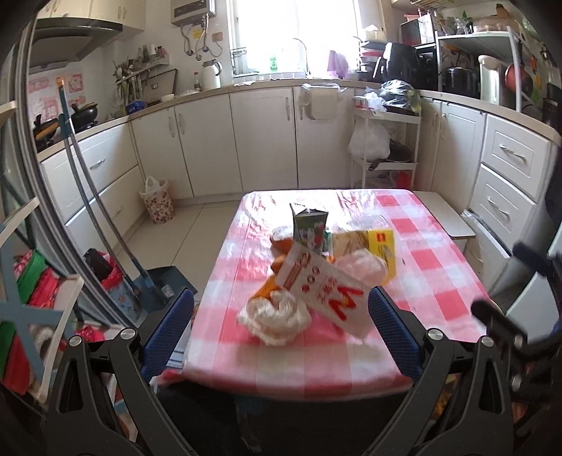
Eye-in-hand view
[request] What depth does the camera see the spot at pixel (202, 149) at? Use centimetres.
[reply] About 124.7cm
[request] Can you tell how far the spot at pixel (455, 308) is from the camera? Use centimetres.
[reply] About 24.1cm
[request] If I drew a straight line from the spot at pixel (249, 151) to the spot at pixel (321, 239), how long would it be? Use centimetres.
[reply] About 111.4cm
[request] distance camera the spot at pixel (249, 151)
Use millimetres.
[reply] About 1261mm
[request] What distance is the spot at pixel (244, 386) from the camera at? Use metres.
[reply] About 0.203m
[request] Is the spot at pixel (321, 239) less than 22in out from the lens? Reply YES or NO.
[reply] YES
